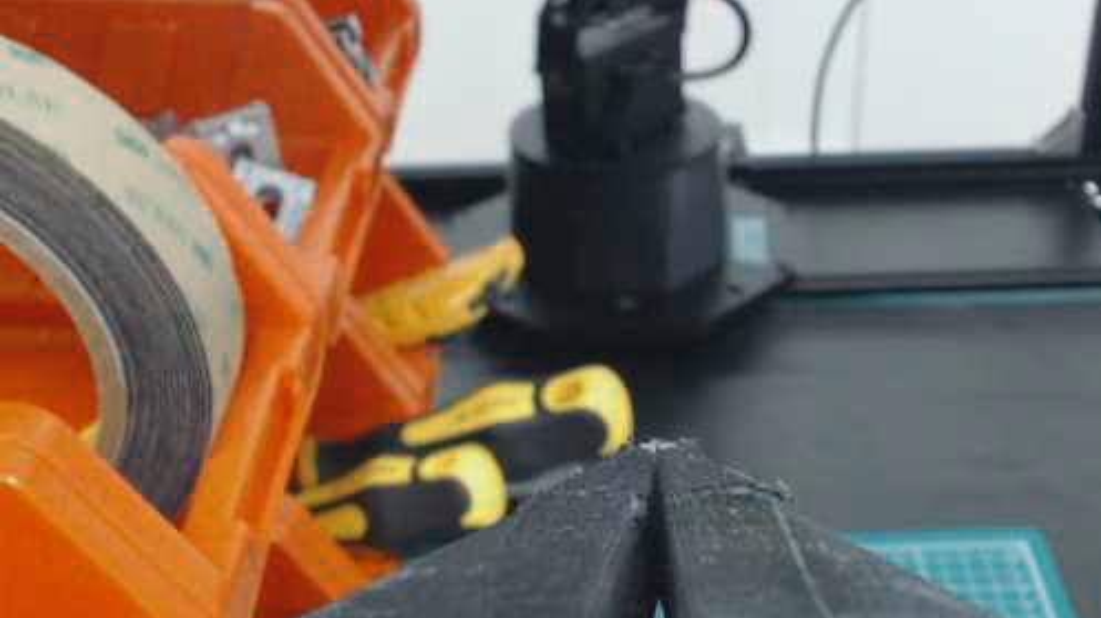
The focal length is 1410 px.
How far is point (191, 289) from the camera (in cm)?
23.8
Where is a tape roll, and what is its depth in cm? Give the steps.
Pixel: (111, 269)
Edge pixels: (54, 294), (212, 218)
Span in pixels = √((212 - 54)² + (294 - 218)²) = 175 px
Actual span ≈ 3.0 cm
Depth = focal length · actual span / span in pixels = 1410 · 3.0 / 175 = 24.2 cm
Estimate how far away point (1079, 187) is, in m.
0.892
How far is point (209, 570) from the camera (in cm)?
22.7
